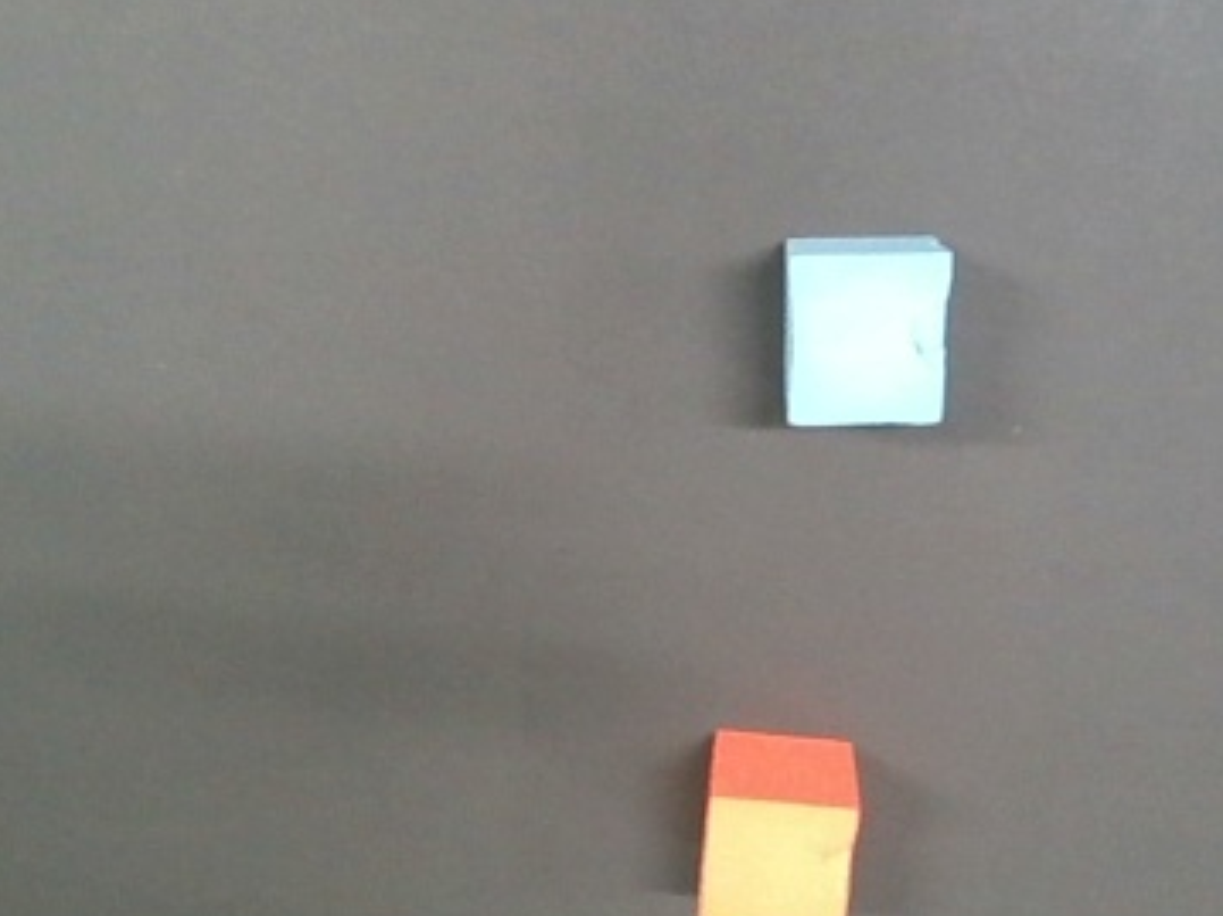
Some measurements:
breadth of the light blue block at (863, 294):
2.2 inches
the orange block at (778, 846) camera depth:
21.1 inches
